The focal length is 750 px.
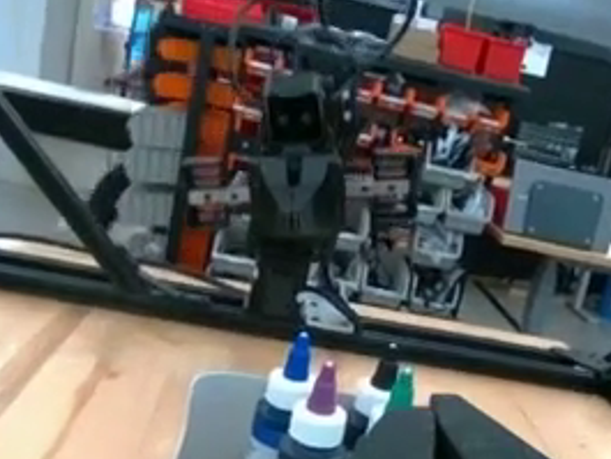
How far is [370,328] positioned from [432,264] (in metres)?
1.504

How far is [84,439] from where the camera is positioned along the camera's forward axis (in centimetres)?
49.2

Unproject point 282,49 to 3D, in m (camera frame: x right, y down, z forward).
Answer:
(-0.064, -0.534, 2.311)

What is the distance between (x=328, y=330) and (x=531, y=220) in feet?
5.412

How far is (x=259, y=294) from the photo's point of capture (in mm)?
750

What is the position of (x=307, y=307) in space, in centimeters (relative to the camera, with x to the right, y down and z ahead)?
(0.3, 8.1, 76.6)

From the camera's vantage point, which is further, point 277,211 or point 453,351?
point 453,351

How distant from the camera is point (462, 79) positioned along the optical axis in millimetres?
2168

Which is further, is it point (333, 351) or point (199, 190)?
point (333, 351)

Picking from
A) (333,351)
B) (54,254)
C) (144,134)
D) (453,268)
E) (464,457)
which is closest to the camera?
(464,457)

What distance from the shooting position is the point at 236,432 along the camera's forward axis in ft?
1.410

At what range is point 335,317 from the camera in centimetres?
76.9

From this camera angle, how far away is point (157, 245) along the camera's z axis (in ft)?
9.002

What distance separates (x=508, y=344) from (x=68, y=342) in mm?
463

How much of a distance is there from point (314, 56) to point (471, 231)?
165.9cm

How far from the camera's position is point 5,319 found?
66.7 centimetres

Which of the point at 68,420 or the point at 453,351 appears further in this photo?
the point at 453,351

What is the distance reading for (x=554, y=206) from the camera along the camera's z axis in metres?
2.244

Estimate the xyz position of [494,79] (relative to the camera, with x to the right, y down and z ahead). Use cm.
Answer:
(54.8, -42.9, 217.4)

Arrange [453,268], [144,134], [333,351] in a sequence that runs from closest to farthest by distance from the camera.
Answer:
[333,351] < [453,268] < [144,134]

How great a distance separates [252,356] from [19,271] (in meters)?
0.251

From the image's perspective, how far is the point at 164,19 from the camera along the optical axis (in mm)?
2569

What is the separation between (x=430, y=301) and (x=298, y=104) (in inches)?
70.36
